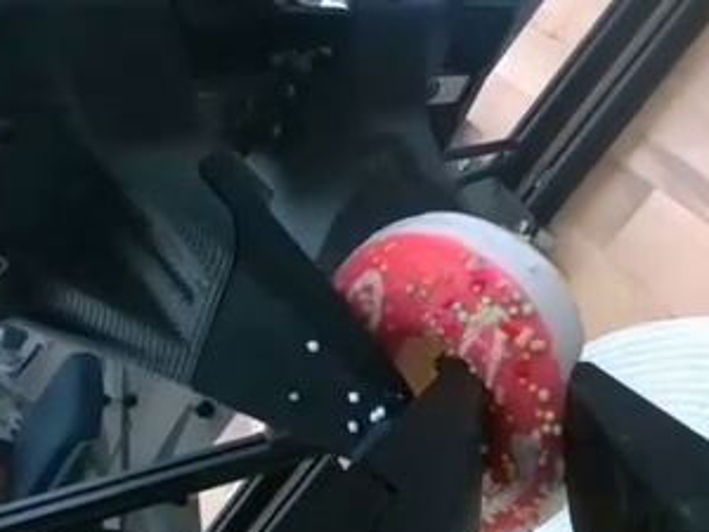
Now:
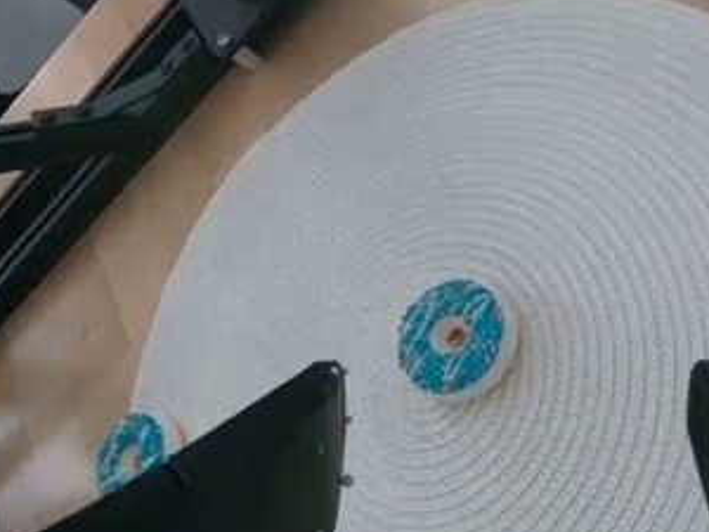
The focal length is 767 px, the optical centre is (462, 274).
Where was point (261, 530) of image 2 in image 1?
on the gripper
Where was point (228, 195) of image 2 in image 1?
hidden
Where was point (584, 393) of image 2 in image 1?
out of view
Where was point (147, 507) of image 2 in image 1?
on the gripper
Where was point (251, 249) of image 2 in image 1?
out of view
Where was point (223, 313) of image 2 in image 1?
out of view
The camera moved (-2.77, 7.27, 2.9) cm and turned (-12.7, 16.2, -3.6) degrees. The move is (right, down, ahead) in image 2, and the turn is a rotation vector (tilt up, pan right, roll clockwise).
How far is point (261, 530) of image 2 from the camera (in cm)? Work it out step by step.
Same point in image 1: it moves with the camera, so can't triangulate
Estimated depth ≈ 7.0 cm
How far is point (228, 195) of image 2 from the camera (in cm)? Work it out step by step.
Same point in image 1: hidden, so can't triangulate
Estimated depth ≈ 43.0 cm
